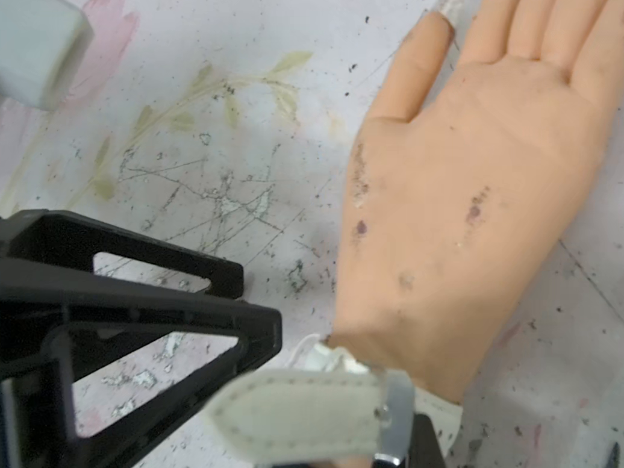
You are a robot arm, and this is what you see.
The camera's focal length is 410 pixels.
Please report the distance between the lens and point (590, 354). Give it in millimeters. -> 117
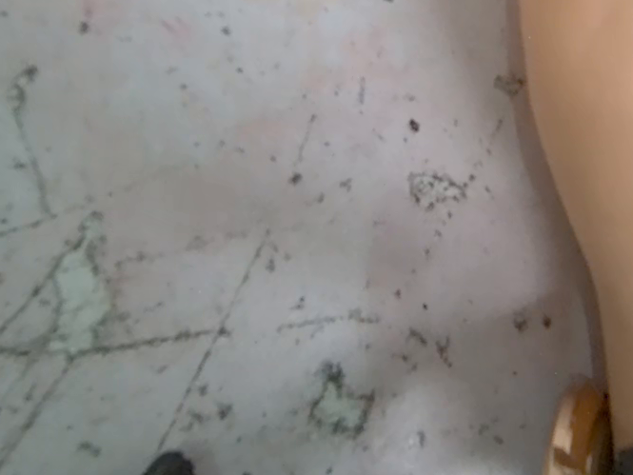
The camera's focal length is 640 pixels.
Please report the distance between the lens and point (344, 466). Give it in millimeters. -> 115
